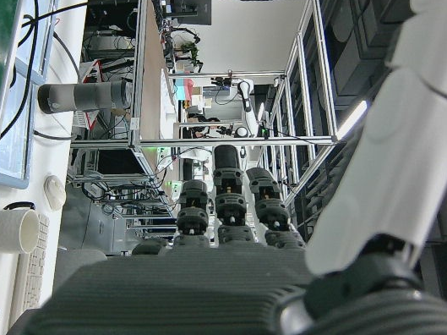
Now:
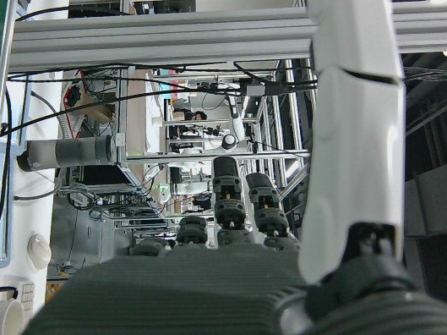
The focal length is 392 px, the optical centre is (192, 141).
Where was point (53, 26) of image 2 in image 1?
out of view
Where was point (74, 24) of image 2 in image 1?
out of view
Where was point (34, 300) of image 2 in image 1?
[48, 235]
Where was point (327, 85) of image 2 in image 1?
moved
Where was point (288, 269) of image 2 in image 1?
on the gripper
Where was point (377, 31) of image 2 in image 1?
out of view
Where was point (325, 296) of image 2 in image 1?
on the gripper
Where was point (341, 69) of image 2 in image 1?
moved
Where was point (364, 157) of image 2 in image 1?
moved
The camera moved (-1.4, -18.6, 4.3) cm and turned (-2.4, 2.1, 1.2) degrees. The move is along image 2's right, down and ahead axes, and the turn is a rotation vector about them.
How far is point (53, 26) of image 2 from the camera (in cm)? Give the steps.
Match in image 1: out of view, so can't triangulate
Depth ≈ 50.9 cm
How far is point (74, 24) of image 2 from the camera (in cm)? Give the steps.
Match in image 1: out of view, so can't triangulate
Depth ≈ 51.0 cm
